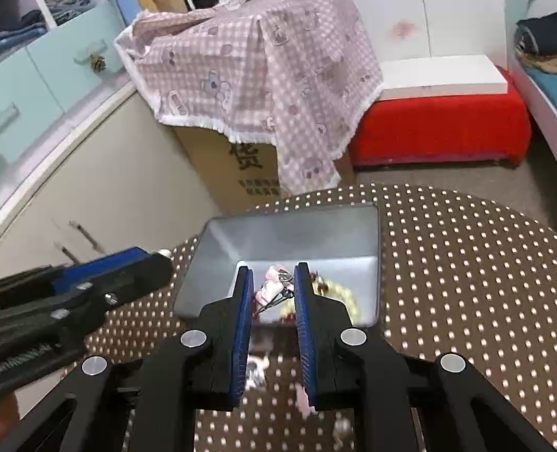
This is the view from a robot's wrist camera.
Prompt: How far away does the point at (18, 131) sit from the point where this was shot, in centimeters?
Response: 59.2 centimetres

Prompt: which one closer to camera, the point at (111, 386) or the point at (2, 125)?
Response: the point at (111, 386)

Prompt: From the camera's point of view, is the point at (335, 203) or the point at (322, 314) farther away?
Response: the point at (335, 203)

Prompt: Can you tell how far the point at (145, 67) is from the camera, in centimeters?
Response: 79.1 centimetres

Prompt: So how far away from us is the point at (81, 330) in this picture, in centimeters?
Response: 10.0 centimetres

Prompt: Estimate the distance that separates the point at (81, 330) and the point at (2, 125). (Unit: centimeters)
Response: 79.9 centimetres

